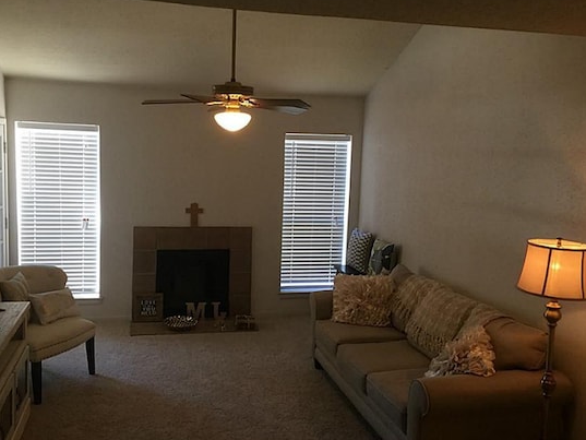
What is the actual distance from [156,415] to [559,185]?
2961mm

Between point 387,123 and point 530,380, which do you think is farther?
point 387,123

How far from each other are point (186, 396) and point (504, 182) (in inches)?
107

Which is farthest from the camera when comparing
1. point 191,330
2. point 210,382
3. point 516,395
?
point 191,330

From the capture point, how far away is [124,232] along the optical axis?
5.85m

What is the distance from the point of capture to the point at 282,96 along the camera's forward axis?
607cm

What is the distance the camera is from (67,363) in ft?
15.4

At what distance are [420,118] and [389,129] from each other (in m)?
0.71

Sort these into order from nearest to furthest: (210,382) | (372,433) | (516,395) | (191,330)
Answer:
(516,395) < (372,433) < (210,382) < (191,330)

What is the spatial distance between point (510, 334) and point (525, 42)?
1.83 m

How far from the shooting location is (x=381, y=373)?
3.59 metres

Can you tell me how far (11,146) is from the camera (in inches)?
214

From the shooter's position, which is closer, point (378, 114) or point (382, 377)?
point (382, 377)

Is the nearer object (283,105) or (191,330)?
(283,105)

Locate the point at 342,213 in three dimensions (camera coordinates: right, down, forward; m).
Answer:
(0.57, -0.08, 6.54)

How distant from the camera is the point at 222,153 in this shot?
19.7 feet

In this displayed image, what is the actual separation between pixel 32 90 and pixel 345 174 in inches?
134

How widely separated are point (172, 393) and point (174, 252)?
2.05 meters

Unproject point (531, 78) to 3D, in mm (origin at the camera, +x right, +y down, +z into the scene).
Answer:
(1480, -879, 3538)

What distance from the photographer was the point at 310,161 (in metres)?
6.35

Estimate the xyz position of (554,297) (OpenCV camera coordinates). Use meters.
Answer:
(1.25, 0.37, 2.73)

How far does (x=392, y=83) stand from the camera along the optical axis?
5.58 m

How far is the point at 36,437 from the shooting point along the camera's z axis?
3478 millimetres
